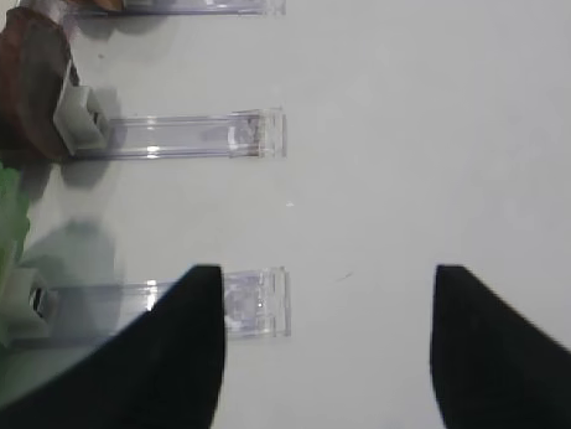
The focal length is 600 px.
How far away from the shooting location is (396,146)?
1.255 feet

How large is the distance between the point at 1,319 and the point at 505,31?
386mm

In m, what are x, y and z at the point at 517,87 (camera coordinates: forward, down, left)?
(0.416, -0.090, -0.164)

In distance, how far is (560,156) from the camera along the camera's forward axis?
38.0cm

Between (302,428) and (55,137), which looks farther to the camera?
(55,137)

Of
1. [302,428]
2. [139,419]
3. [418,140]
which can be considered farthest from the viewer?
[418,140]

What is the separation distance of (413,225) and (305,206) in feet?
0.210

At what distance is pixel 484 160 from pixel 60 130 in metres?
0.254

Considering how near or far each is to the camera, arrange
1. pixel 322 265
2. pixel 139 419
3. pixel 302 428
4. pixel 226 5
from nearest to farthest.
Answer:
pixel 139 419 → pixel 302 428 → pixel 322 265 → pixel 226 5

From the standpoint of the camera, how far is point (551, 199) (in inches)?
14.19

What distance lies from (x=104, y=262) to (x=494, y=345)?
279 mm

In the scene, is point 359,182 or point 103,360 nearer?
point 103,360

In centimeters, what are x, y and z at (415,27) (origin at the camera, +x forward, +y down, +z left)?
(45.2, -14.3, -10.0)

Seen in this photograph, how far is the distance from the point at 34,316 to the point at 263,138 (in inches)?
6.64

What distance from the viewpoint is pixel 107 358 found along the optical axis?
85 mm

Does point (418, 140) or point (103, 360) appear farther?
point (418, 140)

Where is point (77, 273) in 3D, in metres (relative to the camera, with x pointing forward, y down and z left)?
(0.332, 0.031, 0.109)

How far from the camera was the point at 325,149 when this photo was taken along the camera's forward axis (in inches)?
15.00

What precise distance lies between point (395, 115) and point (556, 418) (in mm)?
346

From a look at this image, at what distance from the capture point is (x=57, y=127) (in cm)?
34.3

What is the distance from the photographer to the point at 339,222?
34.9cm

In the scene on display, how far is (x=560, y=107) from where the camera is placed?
1.327ft

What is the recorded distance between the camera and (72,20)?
0.446 metres
